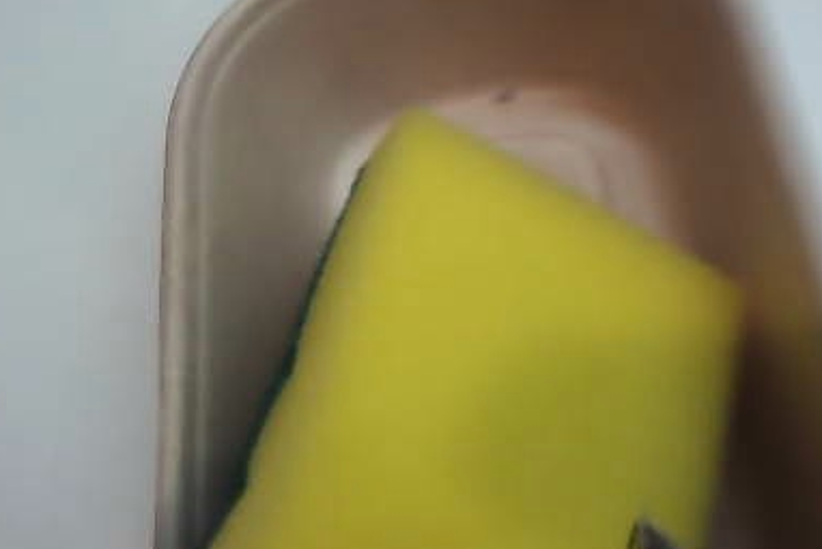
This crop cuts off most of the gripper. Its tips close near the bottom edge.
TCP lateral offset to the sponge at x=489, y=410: 0.033 metres right
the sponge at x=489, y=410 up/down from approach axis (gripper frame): 0.032 metres down
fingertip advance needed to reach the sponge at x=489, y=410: 0.047 metres
